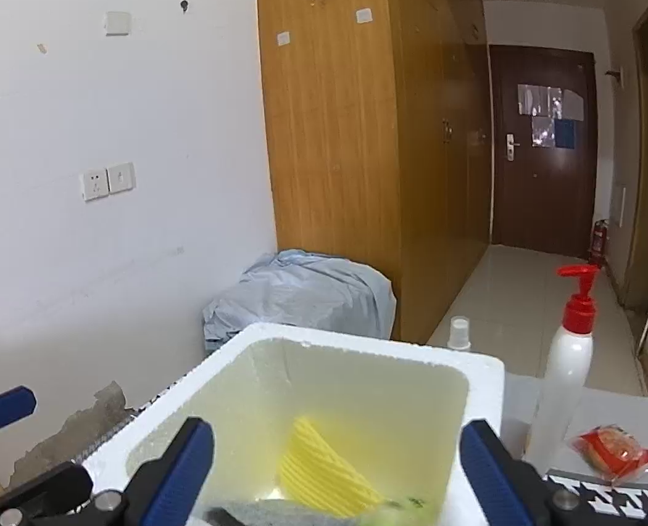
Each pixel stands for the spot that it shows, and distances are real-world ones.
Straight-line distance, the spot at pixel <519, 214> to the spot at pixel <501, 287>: 3.9 ft.
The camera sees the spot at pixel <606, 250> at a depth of 9.1 ft.
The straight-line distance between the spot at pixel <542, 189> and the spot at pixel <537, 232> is 1.5 ft.
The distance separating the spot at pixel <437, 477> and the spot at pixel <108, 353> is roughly 3.7 ft.
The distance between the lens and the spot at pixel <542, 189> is 10.3 ft.
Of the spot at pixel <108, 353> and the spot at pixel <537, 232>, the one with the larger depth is the spot at pixel <537, 232>.
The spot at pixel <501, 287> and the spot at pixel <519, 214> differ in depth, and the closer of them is the spot at pixel <501, 287>.
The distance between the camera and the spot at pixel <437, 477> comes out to 0.7 ft.
